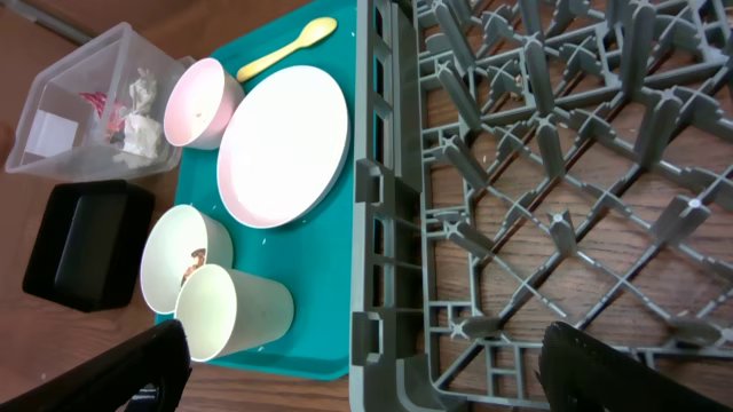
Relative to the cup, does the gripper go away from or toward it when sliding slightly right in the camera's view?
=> away from
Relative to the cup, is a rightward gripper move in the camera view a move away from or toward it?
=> away from
